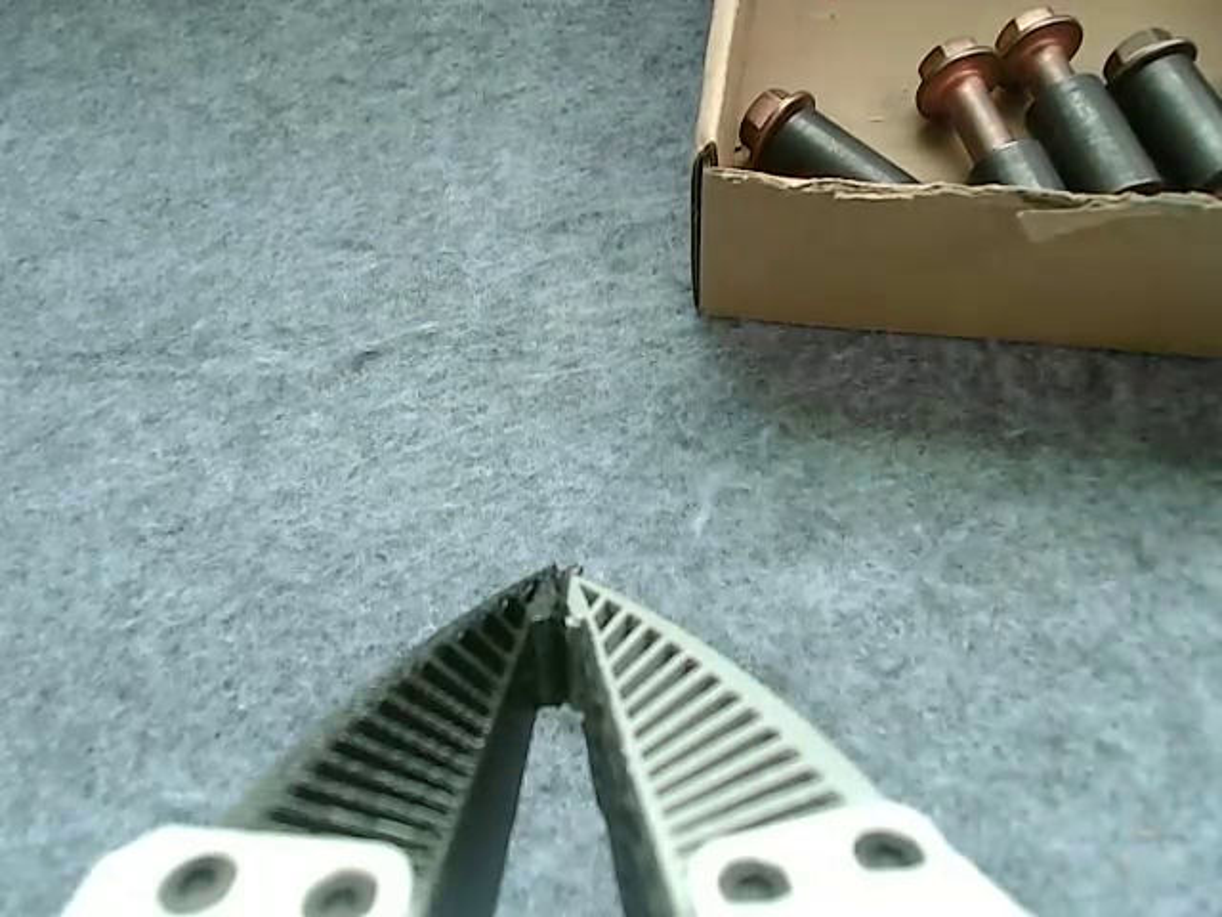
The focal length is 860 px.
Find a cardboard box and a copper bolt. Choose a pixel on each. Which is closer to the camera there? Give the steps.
Cardboard box: pixel (930, 258), depth ≈ 16.7 cm
Copper bolt: pixel (1041, 39), depth ≈ 20.6 cm
Depths: 16.7 < 20.6
Answer: cardboard box
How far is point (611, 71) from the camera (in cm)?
23.9
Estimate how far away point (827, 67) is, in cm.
22.8
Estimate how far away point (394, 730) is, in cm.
9.4
